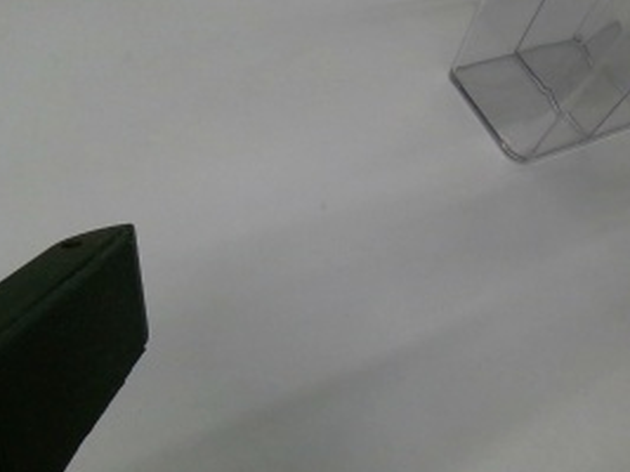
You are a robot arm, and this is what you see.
- I need the actual distance from pixel x=454, y=459 to pixel x=248, y=298, not the on-screen one.
- Roughly 83 millimetres in a straight line.
- Camera distance of pixel x=260, y=159?
- Roughly 202 millimetres from the viewpoint.
- What is the depth value of pixel x=437, y=12?
- Estimated at 260 millimetres.
